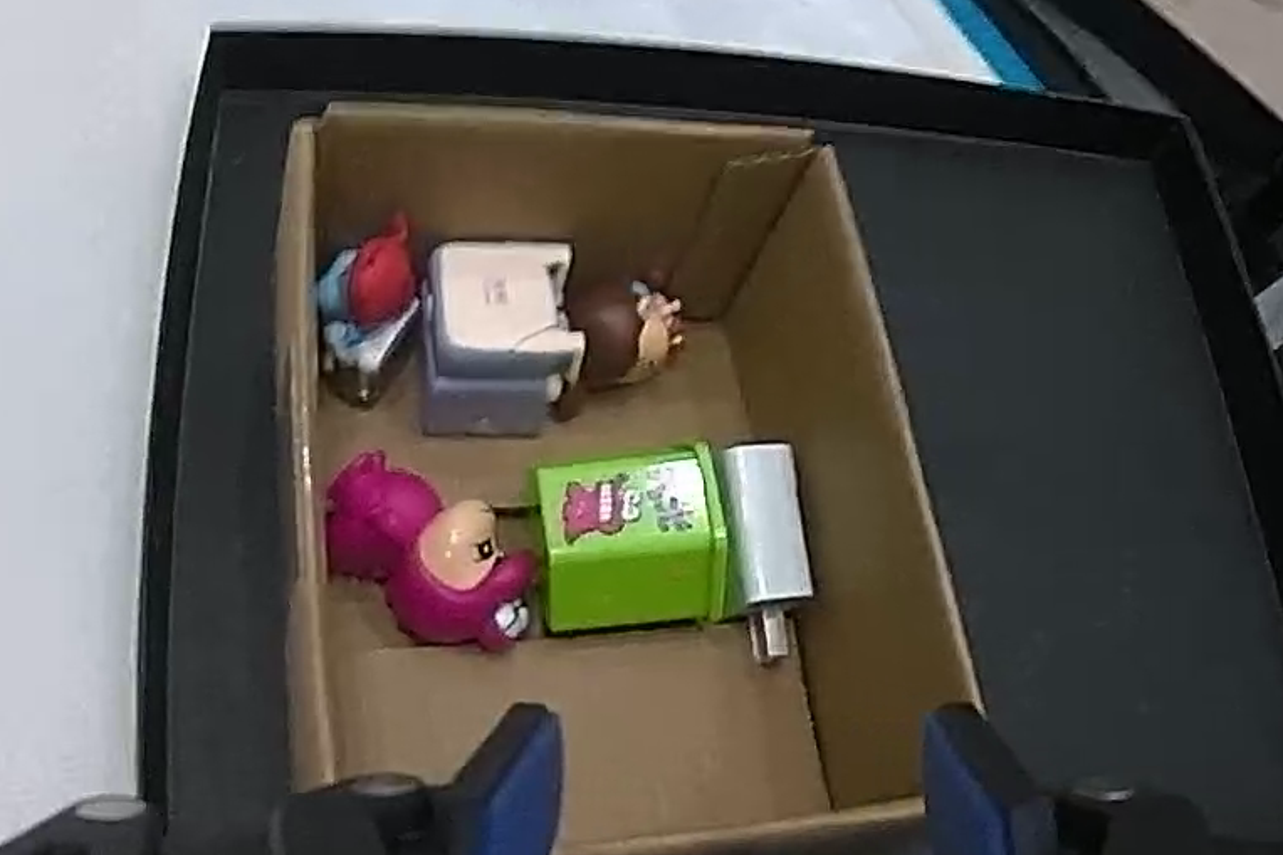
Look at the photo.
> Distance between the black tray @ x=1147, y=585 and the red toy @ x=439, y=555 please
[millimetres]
Approx. 265 mm.
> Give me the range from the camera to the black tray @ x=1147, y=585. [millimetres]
Approx. 452 mm.
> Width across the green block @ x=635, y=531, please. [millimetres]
Approx. 51 mm.
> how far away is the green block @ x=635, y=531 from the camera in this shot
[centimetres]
Approx. 33.8 cm.
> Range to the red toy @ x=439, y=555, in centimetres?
Approx. 33.1 cm.
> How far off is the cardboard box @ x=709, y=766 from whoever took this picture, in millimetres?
Approx. 353 mm.
